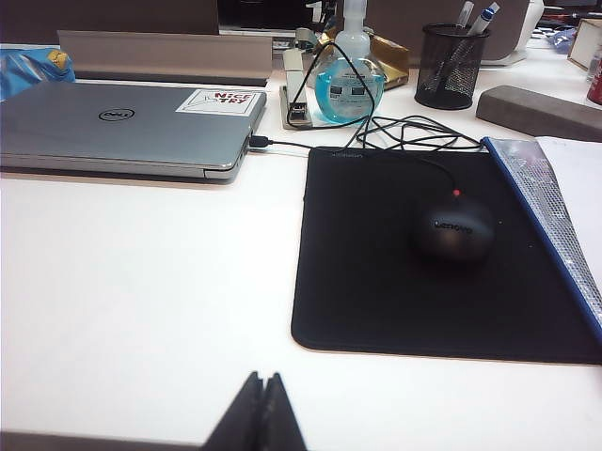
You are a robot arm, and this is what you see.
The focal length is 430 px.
Let's figure out how wide the mouse is. Answer in mm. No need to be exact. Answer in a sentence.

The mouse measures 57 mm across.

Of the two, the Dell laptop and the mouse, which is closest to the camera? Answer in a sentence.

Between the mouse and the Dell laptop, the nearer to the camera turns out to be the mouse.

